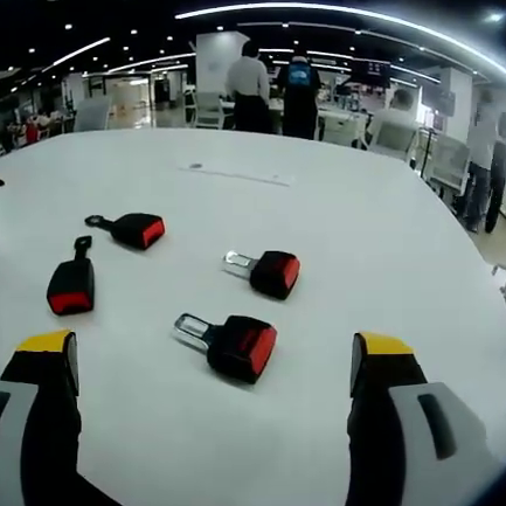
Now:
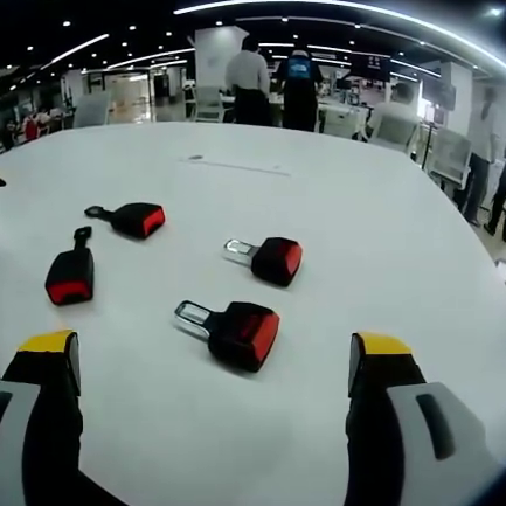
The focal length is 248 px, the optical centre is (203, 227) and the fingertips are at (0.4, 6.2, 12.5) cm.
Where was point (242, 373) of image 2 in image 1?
[239, 384]
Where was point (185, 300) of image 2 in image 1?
[184, 313]
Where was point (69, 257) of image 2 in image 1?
[70, 267]
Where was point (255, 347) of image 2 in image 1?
[252, 361]
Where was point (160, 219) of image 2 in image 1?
[160, 230]
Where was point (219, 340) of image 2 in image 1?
[217, 353]
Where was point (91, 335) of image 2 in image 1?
[91, 345]
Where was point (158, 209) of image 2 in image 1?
[158, 220]
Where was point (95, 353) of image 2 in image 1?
[95, 363]
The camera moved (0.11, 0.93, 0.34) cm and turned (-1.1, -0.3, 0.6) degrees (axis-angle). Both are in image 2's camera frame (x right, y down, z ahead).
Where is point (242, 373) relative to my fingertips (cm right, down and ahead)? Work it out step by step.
In image 1: (239, 384)
Lens distortion: too large to triangulate
Depth by eye: about 17.2 cm
Right of the camera: about 3.1 cm
Down from the camera: about 11.7 cm
Offset = (right, down, depth) - fingertips = (3.1, 11.7, 17.2) - (0.4, 6.2, 12.5) = (2.7, 5.5, 4.7) cm
Between the fingers? no
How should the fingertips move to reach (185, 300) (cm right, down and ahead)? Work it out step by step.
In image 1: (184, 313)
Lens distortion: small
With the camera's turn undone = (184, 313) rotated by (1.1, 0.3, -0.6) degrees = (186, 308)
Parallax in y = 308 - 300 = 8 px, too small to triangulate
Depth by eye: about 23.2 cm
Right of the camera: about -1.8 cm
Down from the camera: about 7.1 cm
Offset = (right, down, depth) - fingertips = (-1.8, 7.1, 23.2) - (0.4, 6.2, 12.5) = (-2.2, 0.9, 10.7) cm
Between the fingers? no
